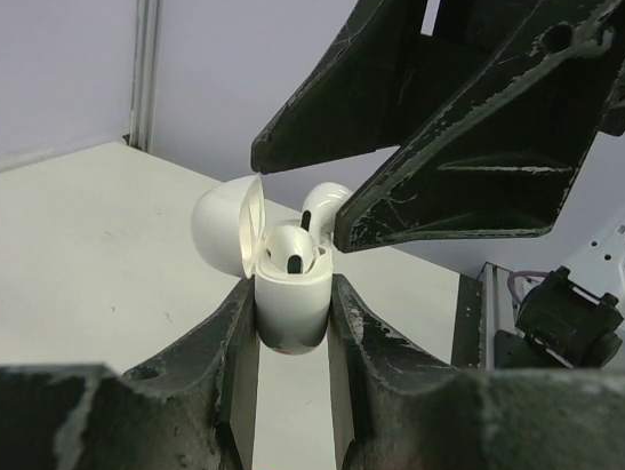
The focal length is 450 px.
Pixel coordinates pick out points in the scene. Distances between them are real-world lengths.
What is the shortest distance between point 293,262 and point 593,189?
746 mm

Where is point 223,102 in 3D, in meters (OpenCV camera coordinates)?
(-0.171, -0.254, 0.843)

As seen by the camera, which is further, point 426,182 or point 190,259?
point 190,259

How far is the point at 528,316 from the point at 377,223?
0.397 metres

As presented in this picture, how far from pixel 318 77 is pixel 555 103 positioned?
3.17 inches

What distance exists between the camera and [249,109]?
831 millimetres

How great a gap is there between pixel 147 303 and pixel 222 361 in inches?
17.68

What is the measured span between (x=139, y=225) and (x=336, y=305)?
0.570 meters

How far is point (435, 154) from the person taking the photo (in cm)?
12.7

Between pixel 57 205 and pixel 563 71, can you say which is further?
pixel 57 205

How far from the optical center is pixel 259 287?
0.369ft

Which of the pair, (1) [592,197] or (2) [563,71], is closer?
(2) [563,71]

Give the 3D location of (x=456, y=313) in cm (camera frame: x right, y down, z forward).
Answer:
(20.6, 11.3, 64.7)

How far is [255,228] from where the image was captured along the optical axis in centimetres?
12.3

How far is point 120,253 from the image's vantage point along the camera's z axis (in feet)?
1.841

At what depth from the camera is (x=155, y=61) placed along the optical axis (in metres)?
0.852

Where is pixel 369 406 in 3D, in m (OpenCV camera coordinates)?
(0.008, 0.025, 0.065)

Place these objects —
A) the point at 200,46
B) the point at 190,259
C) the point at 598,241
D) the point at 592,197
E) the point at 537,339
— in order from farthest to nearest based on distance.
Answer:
the point at 200,46, the point at 592,197, the point at 190,259, the point at 537,339, the point at 598,241

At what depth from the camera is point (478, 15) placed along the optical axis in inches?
6.48

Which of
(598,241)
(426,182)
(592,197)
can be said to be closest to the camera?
(426,182)

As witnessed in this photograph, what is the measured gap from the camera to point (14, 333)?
1.349 feet

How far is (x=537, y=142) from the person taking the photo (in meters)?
0.149

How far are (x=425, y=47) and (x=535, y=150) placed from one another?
0.066 metres
